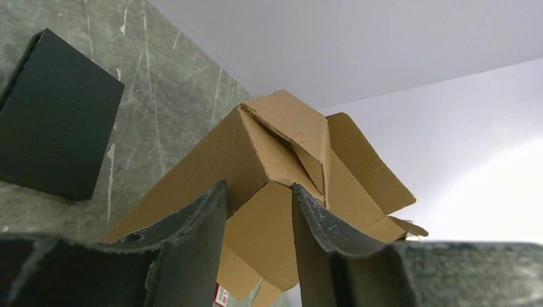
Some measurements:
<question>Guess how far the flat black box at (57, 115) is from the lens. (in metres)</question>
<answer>around 0.282 m</answer>
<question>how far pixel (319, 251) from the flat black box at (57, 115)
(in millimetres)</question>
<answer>around 323 mm</answer>
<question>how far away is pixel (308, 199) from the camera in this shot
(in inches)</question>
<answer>around 4.5 in</answer>
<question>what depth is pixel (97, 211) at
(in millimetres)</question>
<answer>around 329 mm</answer>
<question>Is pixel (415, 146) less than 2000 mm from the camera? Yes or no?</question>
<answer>yes</answer>
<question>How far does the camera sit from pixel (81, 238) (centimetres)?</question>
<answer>around 30.7 cm</answer>
